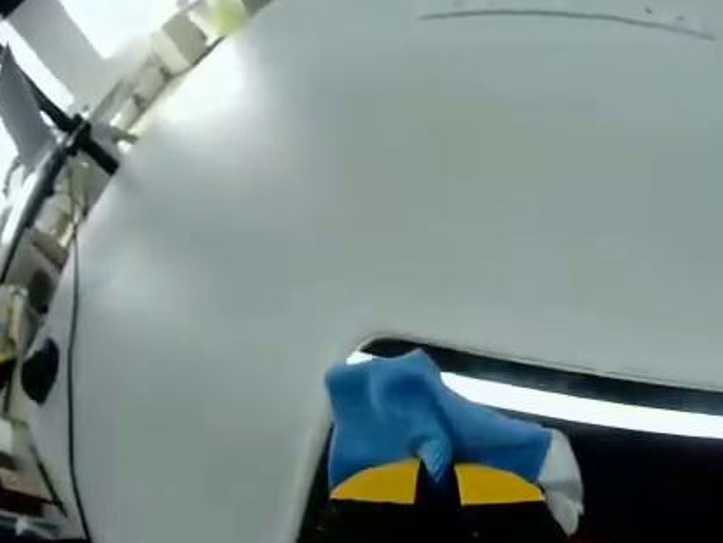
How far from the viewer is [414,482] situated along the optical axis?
0.086 meters

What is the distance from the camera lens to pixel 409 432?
10.9cm

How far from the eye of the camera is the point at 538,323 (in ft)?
0.460

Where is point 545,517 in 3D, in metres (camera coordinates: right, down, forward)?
(0.040, 0.057, 0.063)

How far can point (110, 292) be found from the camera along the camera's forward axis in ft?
1.017

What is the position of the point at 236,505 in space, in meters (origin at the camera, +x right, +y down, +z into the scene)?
(-0.070, 0.119, 0.157)

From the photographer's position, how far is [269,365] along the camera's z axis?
0.186m

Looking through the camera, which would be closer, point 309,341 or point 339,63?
point 309,341

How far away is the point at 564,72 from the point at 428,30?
0.498 ft

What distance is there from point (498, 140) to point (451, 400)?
0.156 metres

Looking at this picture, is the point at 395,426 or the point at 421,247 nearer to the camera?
the point at 395,426

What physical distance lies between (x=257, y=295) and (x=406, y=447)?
0.447 ft

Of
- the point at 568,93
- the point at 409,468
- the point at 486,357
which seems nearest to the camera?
the point at 409,468

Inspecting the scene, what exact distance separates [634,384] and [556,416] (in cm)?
3.5

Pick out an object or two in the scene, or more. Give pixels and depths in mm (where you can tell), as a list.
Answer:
- mirror (680, 481)
- blue cleaning cloth (409, 411): 112 mm

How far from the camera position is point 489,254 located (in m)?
0.165

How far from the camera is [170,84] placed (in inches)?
150.05

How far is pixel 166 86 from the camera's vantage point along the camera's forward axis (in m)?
3.850
